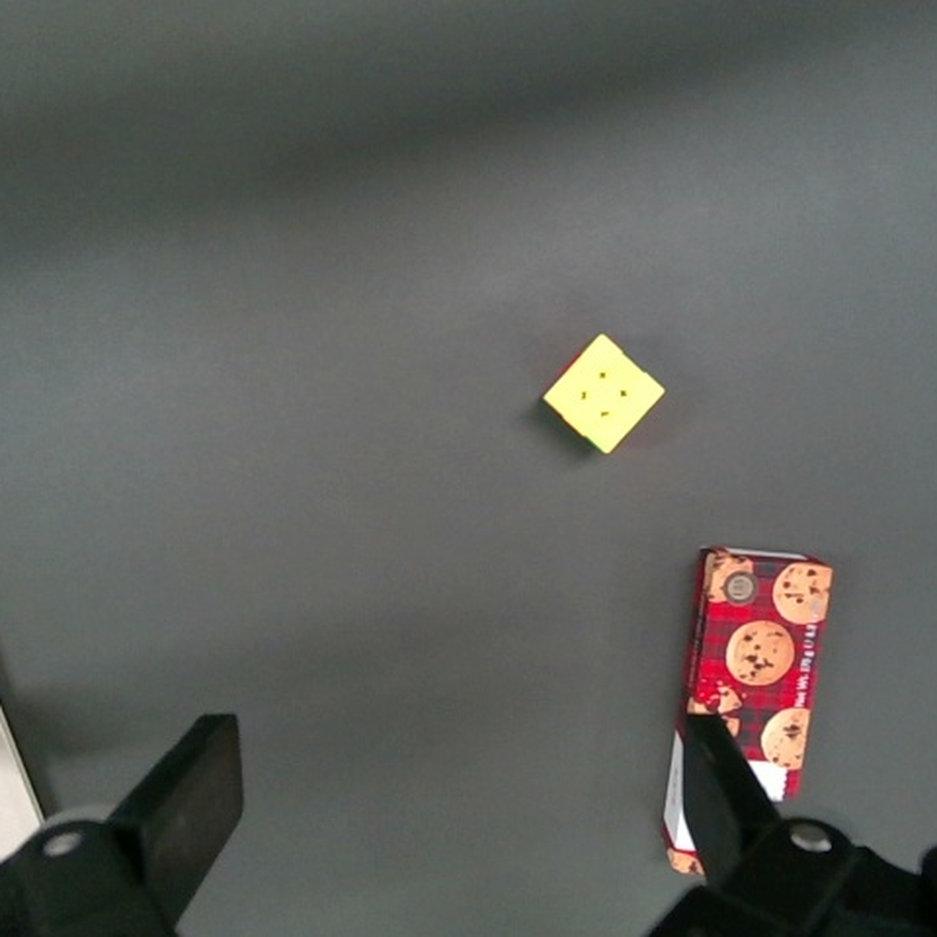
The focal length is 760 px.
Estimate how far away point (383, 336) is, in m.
0.53
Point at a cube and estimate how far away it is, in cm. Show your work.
Position in the image: (602, 395)
Edge pixels: (574, 426), (633, 362)
Span in pixels = √((633 − 574)² + (426 − 362)²) = 87 px
Physical span ≈ 5.6 cm
Distance = focal length × physical span ÷ span in pixels = 760 × 5.6 ÷ 87 = 48.9 cm
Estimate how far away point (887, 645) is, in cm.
56.5
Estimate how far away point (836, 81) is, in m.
0.51
